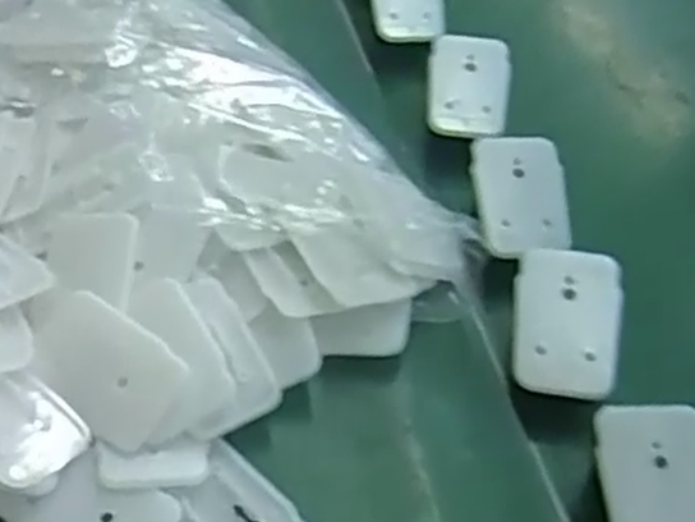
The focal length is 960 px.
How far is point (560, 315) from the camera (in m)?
0.418
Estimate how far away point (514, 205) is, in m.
0.474
